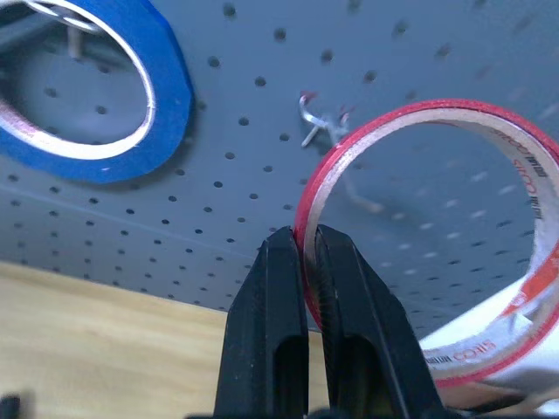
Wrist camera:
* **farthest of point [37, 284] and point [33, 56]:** point [37, 284]
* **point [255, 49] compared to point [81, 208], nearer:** point [255, 49]
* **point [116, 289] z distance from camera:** 12 in
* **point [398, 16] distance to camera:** 6 in
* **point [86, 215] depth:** 9 in
